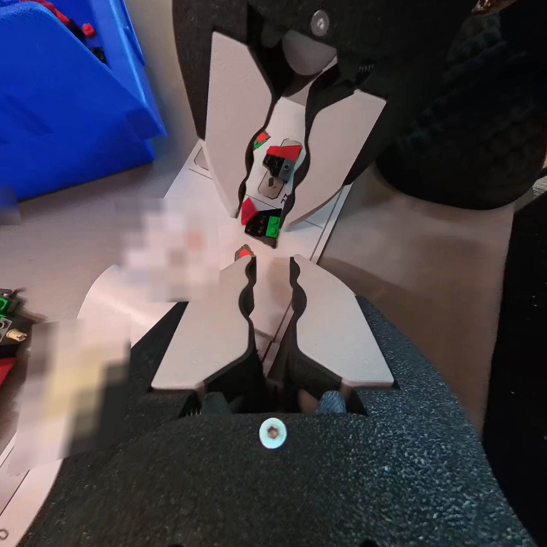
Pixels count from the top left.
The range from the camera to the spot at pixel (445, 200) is 7 in.
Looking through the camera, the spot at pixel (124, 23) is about 6 in away.
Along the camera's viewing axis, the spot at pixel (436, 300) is 7 in out.
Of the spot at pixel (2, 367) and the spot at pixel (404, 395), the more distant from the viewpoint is the spot at pixel (2, 367).
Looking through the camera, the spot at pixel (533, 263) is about 7 in away.
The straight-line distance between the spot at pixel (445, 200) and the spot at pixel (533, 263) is 3 in.
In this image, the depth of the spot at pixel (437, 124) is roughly 7 in.
